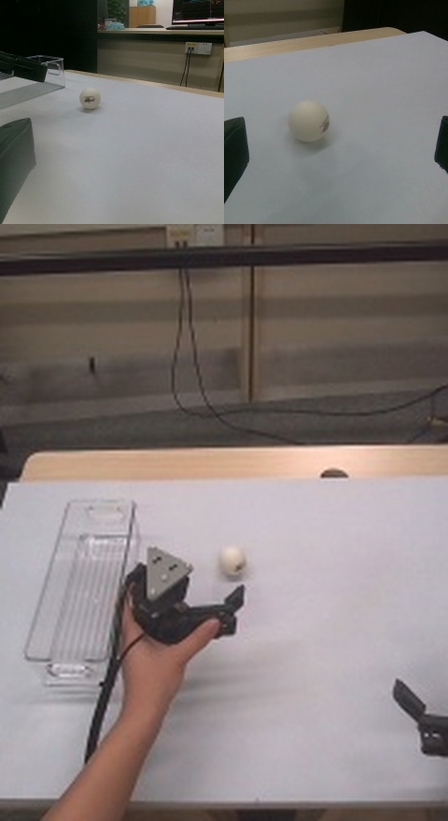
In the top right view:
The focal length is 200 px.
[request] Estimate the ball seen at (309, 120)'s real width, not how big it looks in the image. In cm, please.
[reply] 3.6 centimetres
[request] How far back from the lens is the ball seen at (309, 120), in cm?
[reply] 17.9 centimetres
